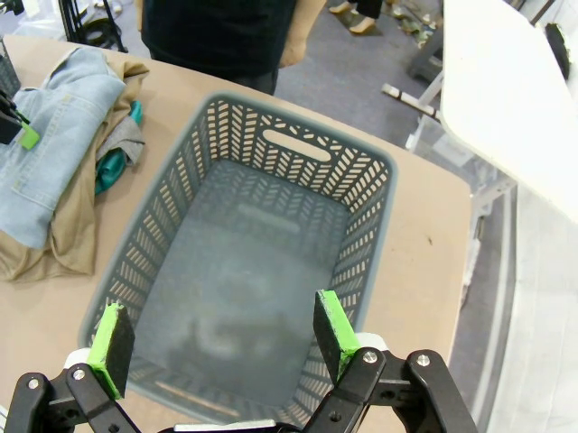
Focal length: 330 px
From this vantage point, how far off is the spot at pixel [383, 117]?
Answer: approx. 1.69 m
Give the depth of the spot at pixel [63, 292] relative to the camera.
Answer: approx. 0.34 m
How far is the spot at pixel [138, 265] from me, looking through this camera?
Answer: approx. 0.30 m
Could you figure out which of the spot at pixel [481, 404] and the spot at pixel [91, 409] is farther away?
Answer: the spot at pixel [481, 404]
